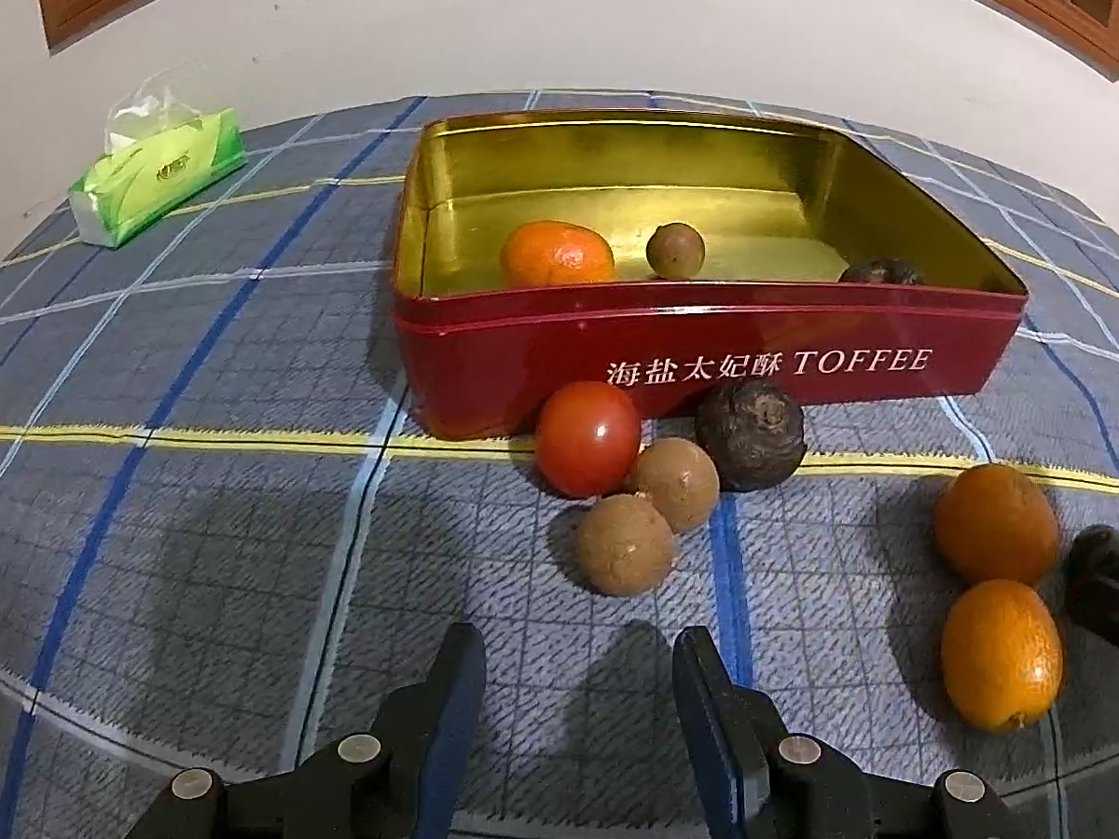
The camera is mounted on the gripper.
How far off is the gold tray from whoever took this picture?
Options: 293mm | 93mm | 165mm
Answer:
293mm
Which one is more distant from the lens: the small brown fruit at (673, 253) or the dark fruit at (751, 425)?
Options: the dark fruit | the small brown fruit
Answer:
the small brown fruit
The round brown fruit at (627, 543) width?
Answer:
22mm.
Quick one: depth of the green tissue pack?
Options: 133mm | 62mm | 282mm
Answer:
282mm
How far is the round brown fruit at (627, 543) from me, looking through this camera?
Options: 132mm | 77mm
Answer:
132mm
